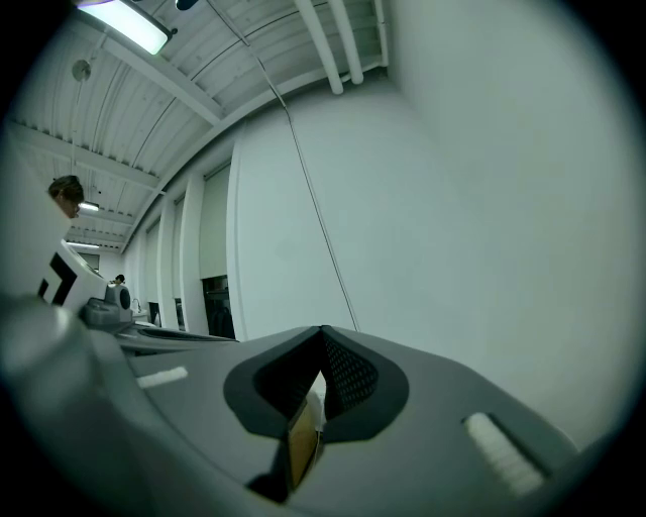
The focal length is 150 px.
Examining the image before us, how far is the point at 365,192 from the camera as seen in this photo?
0.779 meters

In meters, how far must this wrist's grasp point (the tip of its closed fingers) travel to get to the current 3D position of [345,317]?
0.701

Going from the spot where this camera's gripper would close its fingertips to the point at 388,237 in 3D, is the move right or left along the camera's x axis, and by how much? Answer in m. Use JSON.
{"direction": "right", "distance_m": 0.327}

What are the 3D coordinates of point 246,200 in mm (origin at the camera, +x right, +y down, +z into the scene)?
(-579, -410, 1058)

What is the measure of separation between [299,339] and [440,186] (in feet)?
3.090

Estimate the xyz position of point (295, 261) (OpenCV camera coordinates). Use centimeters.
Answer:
(-16.0, 3.8, 87.2)

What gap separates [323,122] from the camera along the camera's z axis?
36.71 inches

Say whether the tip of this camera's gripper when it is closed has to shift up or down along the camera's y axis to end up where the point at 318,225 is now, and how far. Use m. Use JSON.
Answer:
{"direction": "up", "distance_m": 0.215}

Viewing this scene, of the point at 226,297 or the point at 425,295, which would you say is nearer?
the point at 425,295

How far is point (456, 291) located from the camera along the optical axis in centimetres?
57.7

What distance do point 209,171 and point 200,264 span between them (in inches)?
45.71

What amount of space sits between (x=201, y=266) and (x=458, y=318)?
217.0 cm

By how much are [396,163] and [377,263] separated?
0.575 meters

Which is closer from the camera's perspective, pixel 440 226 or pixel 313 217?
pixel 440 226

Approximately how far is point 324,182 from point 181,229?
1652mm

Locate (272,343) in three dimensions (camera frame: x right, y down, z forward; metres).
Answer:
(-0.030, 0.053, 0.080)

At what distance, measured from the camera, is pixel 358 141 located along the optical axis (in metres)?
0.825

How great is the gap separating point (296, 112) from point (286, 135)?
29.9 centimetres

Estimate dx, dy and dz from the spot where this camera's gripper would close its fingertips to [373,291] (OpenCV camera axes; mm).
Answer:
(254, 126, 606)

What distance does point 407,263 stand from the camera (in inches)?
26.60

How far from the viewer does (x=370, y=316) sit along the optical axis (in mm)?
701

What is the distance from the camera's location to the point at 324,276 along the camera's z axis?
0.805m

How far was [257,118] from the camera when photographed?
3.915 ft

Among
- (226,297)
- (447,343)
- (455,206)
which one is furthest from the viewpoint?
(226,297)

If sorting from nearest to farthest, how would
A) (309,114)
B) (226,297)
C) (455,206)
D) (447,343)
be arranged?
(447,343) → (455,206) → (309,114) → (226,297)

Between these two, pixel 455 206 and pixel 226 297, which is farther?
pixel 226 297

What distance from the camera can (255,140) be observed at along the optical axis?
44.57 inches
